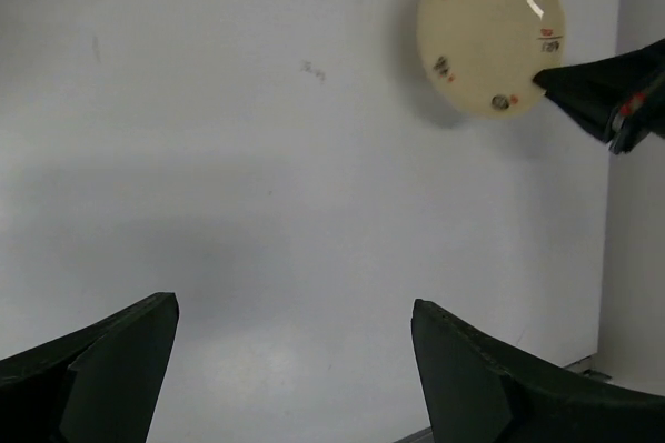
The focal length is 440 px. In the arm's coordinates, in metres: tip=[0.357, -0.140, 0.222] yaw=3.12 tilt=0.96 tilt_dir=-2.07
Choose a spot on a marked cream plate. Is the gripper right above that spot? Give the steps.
Marked cream plate: at (488, 39)
Going straight down, the gripper lands at: (150, 263)
Error right in the image ≈ 0.306 m
Error up in the image ≈ 0.210 m
Image right, in the arm's axes = (cos(yaw), sin(yaw)) = (cos(3.12), sin(3.12)) = (-1.000, 0.022)
Image up, in the arm's axes = (-sin(yaw), cos(yaw)) = (-0.022, -1.000)
Move = error right × image right + error up × image up = 0.306 × (-1.000, 0.022) + 0.210 × (-0.022, -1.000) = (-0.311, -0.203) m
Target = tip + move = (0.357, -0.140) + (-0.311, -0.203) = (0.046, -0.343) m
Length of the move = √((-0.311)² + (-0.203)²) = 0.371 m
Lined up (within 0.02 m)? 0.371 ≥ 0.02, so no
